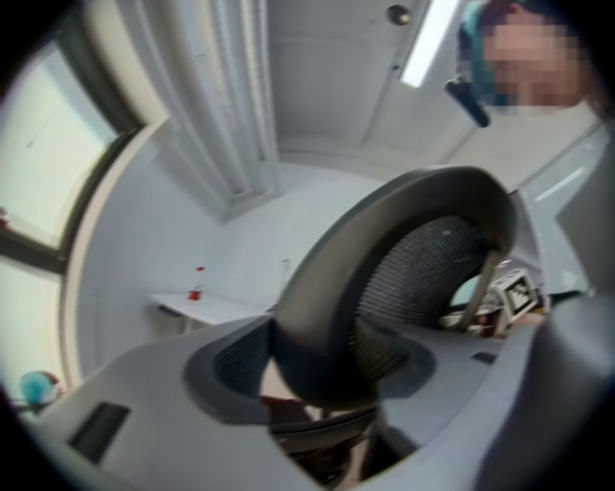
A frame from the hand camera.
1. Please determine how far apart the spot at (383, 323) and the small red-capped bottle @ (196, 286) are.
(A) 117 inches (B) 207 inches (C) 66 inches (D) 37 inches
D
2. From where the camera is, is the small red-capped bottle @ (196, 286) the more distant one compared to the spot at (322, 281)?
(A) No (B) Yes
B
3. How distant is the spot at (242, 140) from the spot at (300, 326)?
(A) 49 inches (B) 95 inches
A
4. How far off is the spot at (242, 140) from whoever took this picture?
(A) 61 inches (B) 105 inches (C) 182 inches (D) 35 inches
D
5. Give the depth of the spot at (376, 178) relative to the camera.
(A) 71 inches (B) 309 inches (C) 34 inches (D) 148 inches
A
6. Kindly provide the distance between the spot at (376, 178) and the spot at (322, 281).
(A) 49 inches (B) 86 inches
B
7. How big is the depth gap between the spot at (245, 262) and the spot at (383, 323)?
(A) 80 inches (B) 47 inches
B
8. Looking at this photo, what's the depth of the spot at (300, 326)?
3 inches
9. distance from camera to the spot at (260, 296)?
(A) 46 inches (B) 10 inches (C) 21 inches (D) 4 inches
A
